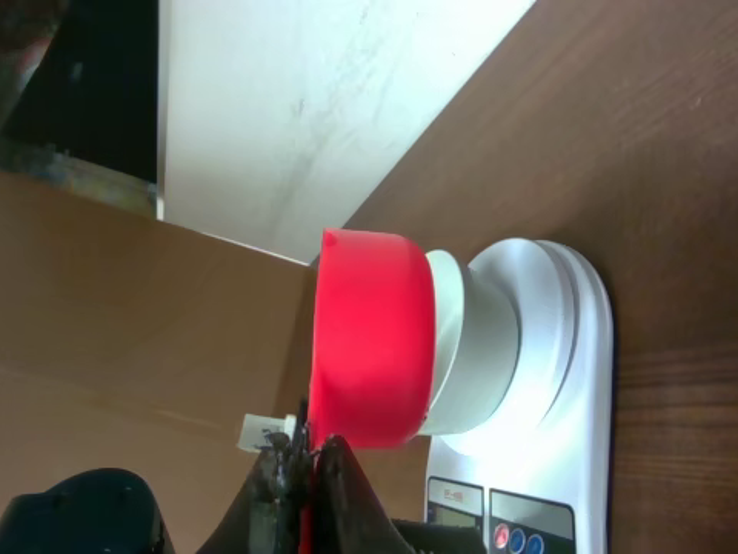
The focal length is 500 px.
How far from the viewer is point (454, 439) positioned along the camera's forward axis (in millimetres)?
326

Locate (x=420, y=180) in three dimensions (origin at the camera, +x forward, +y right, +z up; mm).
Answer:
(657, 64, 124)

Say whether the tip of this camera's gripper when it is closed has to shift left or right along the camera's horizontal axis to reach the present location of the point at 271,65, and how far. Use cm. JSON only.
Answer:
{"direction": "left", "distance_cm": 11.8}

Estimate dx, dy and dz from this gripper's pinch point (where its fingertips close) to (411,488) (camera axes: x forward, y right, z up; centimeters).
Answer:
(34.0, 4.5, -14.7)

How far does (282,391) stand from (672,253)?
0.875 meters

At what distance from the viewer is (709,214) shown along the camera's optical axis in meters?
0.260

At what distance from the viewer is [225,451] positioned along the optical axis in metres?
0.991

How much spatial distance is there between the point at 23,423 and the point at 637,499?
101.8 cm

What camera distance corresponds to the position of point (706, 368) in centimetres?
23.6

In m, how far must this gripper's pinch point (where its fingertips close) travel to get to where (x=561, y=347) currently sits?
0.210

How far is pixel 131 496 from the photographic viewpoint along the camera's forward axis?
0.196 m

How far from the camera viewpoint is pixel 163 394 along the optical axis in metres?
0.983

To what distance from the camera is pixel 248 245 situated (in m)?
1.137

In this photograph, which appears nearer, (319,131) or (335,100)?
(335,100)

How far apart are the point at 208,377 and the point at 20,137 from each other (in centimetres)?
68.9

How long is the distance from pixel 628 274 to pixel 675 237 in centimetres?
3.1

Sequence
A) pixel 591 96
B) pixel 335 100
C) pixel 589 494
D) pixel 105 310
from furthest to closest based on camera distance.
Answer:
pixel 105 310 > pixel 335 100 > pixel 591 96 > pixel 589 494

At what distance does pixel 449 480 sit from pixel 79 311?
0.910 meters

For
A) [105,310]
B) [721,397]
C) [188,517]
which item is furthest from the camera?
[105,310]

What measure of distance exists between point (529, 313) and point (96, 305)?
96.0 centimetres

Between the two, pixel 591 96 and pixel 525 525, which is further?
pixel 591 96

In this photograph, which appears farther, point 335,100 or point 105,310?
point 105,310

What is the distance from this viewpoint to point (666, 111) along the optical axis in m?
0.306

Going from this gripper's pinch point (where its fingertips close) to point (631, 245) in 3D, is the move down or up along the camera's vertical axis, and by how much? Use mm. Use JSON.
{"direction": "up", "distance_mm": 53}

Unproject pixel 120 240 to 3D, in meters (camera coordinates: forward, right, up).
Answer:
(1.052, -0.551, 0.080)

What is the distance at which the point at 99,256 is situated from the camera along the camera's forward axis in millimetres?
1025

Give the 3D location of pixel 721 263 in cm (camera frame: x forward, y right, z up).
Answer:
(24.6, 16.0, 0.6)
